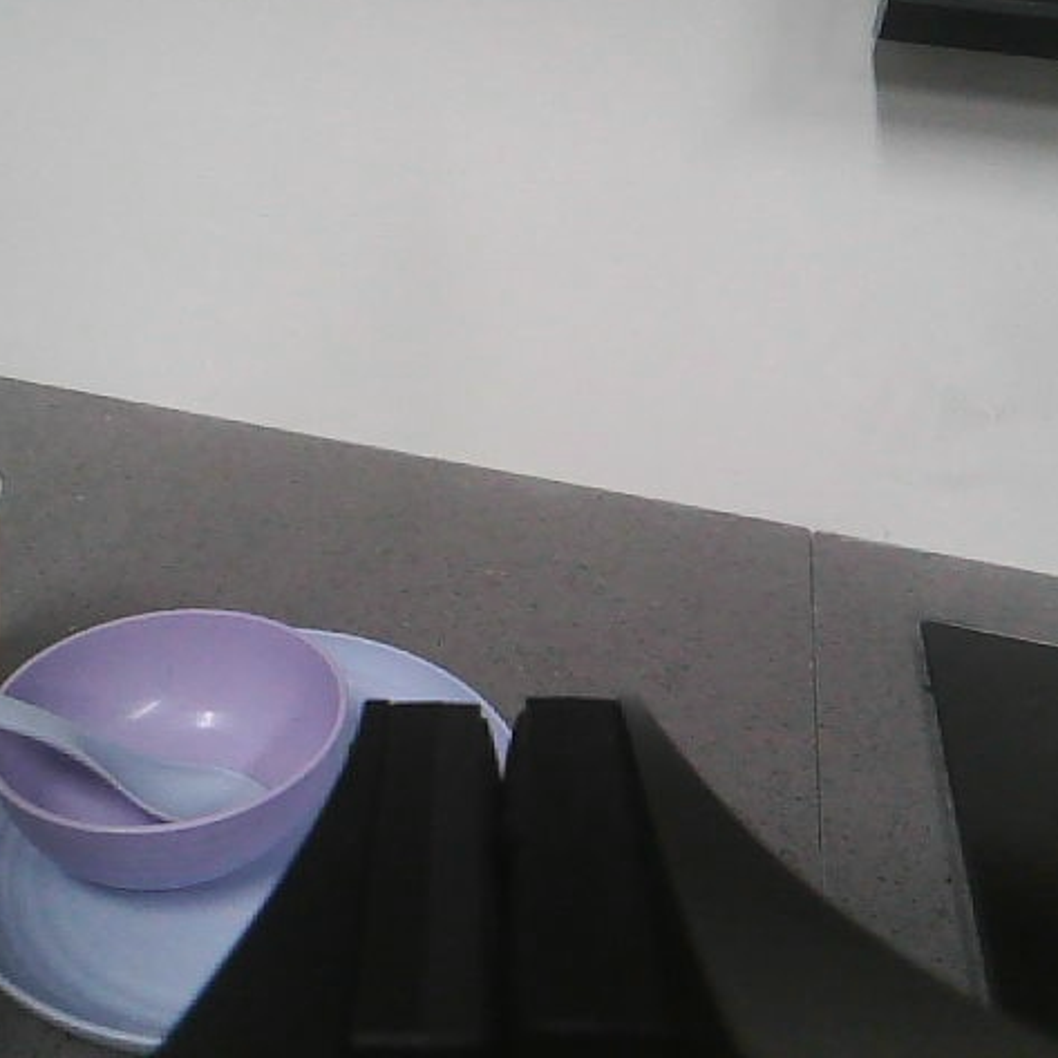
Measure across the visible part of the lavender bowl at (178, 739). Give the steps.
Physical size ≈ 13.1 cm
Edges: (14, 821), (333, 662)
Size in pixels = sqrt((333 - 14)^2 + (821 - 662)^2) = 356 px
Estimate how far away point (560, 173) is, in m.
0.702
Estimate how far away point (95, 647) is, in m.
0.470
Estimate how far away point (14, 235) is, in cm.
81.6
